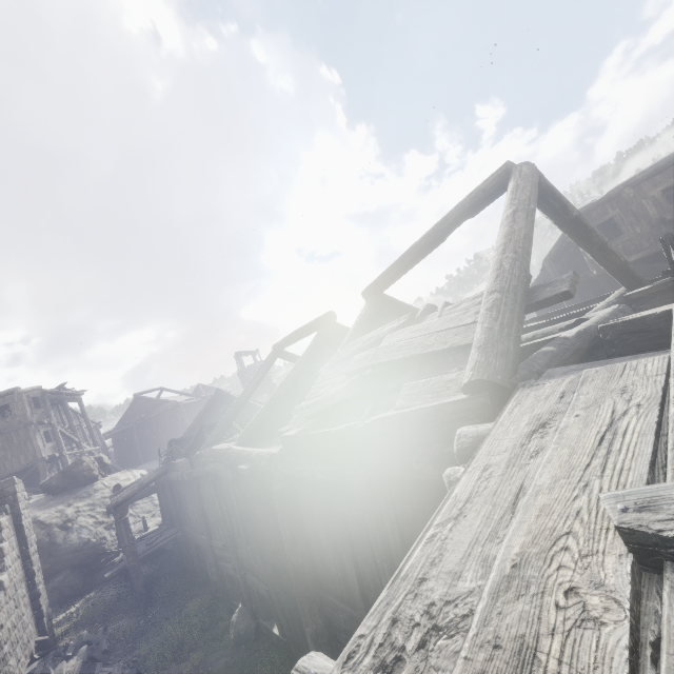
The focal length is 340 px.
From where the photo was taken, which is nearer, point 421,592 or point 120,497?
point 421,592

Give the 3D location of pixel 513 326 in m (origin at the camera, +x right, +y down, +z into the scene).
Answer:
(1.80, -0.10, 3.45)

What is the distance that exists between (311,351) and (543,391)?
8.70 meters

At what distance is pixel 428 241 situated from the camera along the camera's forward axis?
7.97 meters

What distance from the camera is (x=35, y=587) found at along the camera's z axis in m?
12.7

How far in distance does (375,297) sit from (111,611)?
17.3 meters

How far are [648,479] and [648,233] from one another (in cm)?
1814

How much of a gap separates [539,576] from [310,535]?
5.78 m

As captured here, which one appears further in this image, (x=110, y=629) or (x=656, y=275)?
(x=656, y=275)

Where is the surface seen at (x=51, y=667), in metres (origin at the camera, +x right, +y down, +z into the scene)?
(-8.42, 9.72, 9.92)

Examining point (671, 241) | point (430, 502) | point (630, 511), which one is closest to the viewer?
point (630, 511)

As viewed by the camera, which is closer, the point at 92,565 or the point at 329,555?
the point at 329,555

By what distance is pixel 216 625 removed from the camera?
10.3 metres

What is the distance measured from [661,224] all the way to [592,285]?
6.49 meters

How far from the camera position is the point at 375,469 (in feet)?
14.0

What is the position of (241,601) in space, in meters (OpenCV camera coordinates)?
(-2.83, 7.88, 10.02)

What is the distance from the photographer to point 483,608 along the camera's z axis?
4.10 feet

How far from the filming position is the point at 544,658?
3.29 ft

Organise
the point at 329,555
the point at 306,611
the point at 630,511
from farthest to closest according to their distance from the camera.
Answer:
the point at 306,611 > the point at 329,555 > the point at 630,511

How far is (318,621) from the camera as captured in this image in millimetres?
6094

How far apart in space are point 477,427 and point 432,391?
48.5 inches

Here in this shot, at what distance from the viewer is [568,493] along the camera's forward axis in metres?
1.51

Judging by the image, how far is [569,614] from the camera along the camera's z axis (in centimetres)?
107
